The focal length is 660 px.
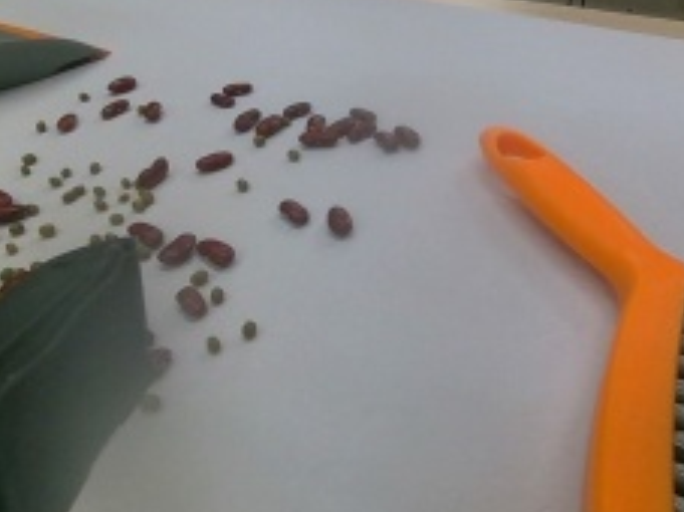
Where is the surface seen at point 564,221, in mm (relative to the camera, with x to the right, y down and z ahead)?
(74, -12, 213)

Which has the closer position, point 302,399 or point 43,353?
point 43,353

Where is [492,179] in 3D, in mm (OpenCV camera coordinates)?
(61, -31, 258)

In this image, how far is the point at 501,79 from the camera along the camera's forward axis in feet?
1.100

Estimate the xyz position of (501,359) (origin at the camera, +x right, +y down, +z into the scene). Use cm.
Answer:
(4.5, 2.9, 18.2)

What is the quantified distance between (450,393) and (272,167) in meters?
0.140

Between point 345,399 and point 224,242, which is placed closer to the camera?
point 345,399

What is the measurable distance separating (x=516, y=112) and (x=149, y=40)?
243 mm

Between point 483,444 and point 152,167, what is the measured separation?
0.177 metres

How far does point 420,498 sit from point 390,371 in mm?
39

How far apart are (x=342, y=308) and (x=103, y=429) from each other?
125 mm

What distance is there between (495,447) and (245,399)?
6.6cm

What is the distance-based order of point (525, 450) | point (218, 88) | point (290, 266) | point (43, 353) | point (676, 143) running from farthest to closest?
point (218, 88) → point (676, 143) → point (290, 266) → point (525, 450) → point (43, 353)

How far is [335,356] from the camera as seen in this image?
18.8 cm

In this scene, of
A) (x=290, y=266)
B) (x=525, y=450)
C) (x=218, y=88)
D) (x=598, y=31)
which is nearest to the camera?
(x=525, y=450)

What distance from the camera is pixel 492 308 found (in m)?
0.198

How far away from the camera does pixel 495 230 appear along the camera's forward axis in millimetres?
230

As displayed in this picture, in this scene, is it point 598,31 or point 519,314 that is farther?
point 598,31

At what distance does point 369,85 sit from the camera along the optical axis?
13.31 inches

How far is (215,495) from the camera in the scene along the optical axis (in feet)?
0.513

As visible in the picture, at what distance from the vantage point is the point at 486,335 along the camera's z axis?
7.46 inches

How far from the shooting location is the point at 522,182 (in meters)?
0.233

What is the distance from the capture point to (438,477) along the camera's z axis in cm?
15.5
